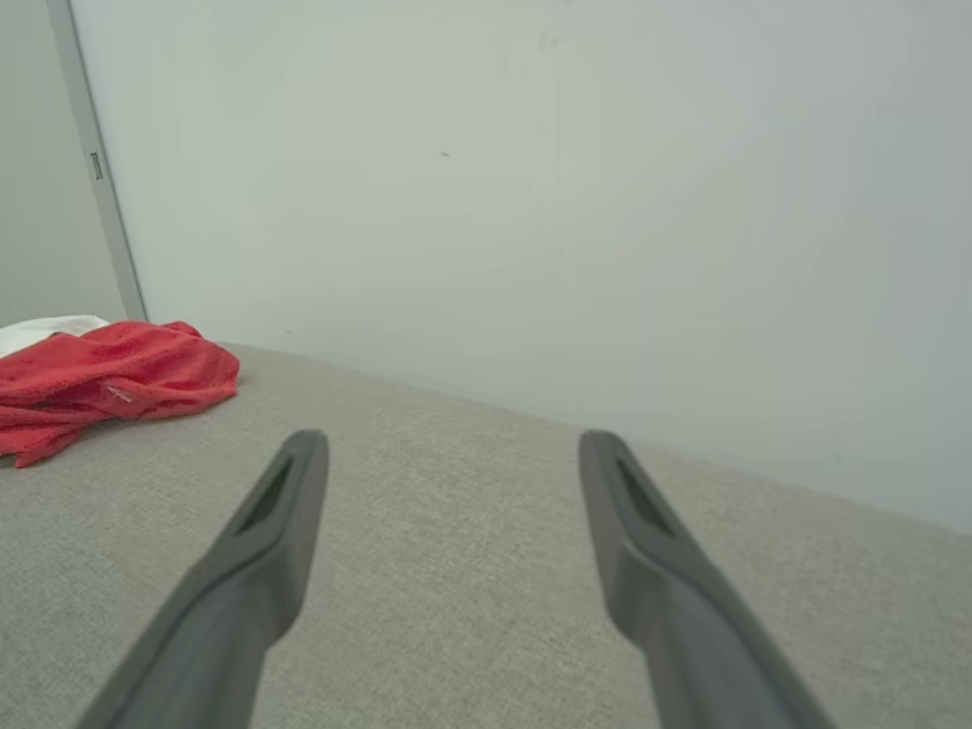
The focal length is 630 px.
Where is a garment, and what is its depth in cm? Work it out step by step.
Pixel: (46, 387)
Endpoints: (36, 344), (55, 454)
Span in pixels = √((55 - 36)² + (454 - 344)²) = 112 px
Real span ≈ 7.7 cm
Depth = focal length × real span / span in pixels = 630 × 7.7 / 112 = 43.3 cm
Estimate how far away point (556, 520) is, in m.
0.328
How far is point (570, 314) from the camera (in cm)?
60.9
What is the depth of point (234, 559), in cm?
8.1
